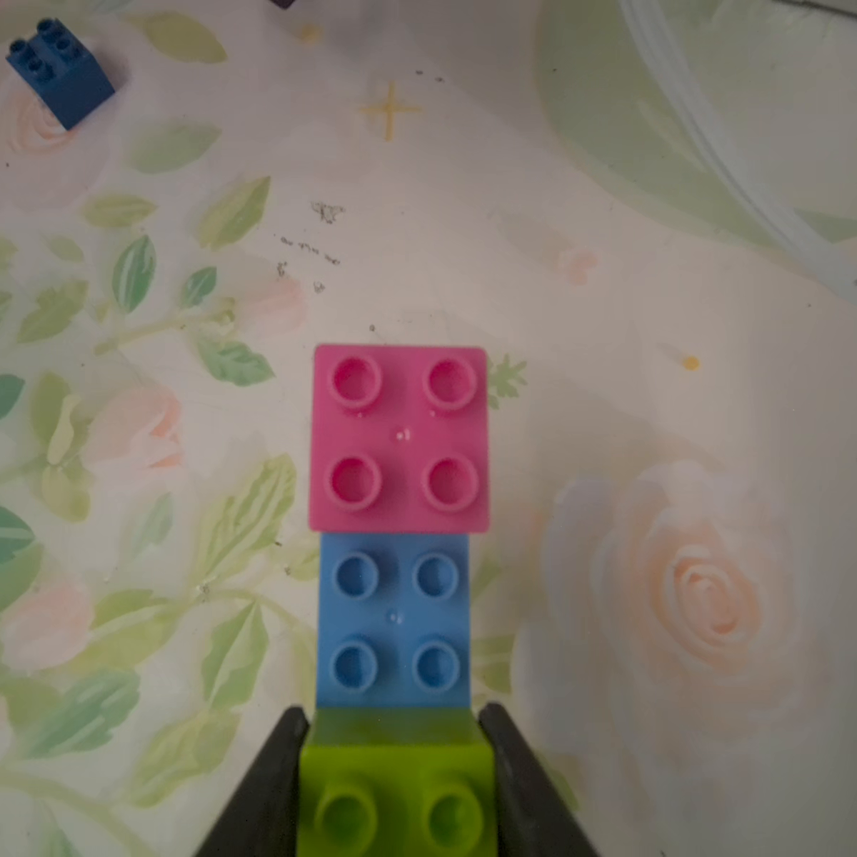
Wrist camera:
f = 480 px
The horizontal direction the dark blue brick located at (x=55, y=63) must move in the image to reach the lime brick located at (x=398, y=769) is right.
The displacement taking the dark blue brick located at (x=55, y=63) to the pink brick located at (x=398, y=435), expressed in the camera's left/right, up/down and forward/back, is 17.1 cm to the right, 17.9 cm down and 14.6 cm back.
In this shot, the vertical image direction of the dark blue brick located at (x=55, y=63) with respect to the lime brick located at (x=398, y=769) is up.
